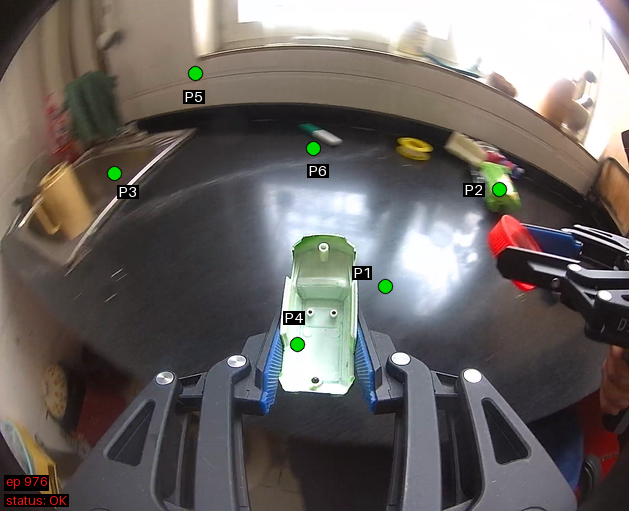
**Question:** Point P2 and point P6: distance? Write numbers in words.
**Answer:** thirty-one centimetres

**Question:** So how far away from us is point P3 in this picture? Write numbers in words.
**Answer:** thirty-six centimetres

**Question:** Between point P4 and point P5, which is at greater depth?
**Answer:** point P5

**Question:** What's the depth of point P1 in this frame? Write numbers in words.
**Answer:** twenty-one centimetres

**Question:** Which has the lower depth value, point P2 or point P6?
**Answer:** point P2

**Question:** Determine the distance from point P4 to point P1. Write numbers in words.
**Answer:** thirteen centimetres

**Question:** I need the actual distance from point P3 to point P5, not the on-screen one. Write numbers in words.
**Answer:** twenty-nine centimetres

